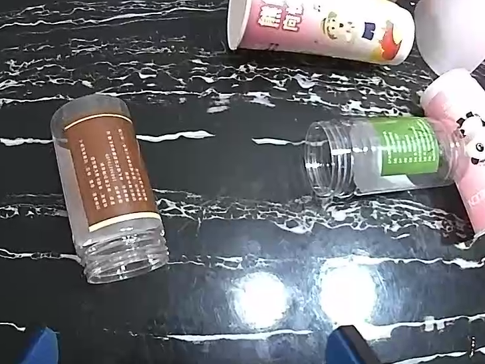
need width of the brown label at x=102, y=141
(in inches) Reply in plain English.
The width of the brown label at x=102, y=141 is 1.8 in.
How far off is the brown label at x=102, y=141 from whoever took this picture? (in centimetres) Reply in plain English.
From the lens, the brown label at x=102, y=141 is about 26.0 cm away.
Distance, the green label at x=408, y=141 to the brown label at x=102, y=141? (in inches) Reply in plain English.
The direct distance between the green label at x=408, y=141 and the brown label at x=102, y=141 works out to 8.7 in.
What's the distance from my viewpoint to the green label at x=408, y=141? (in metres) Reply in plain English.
In this image, the depth of the green label at x=408, y=141 is roughly 0.272 m.
